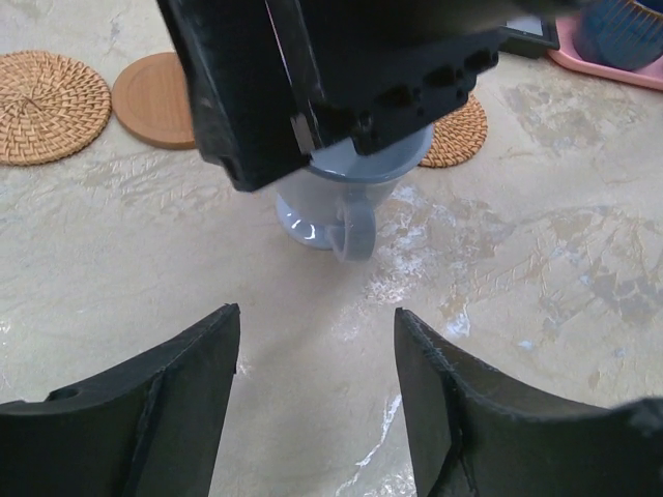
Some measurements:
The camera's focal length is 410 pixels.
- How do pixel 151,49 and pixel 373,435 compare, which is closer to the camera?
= pixel 373,435
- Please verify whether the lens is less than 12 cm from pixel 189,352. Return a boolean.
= True
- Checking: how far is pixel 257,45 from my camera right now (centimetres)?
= 10.0
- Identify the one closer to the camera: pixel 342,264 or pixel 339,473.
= pixel 339,473
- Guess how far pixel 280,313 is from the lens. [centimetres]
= 24.4
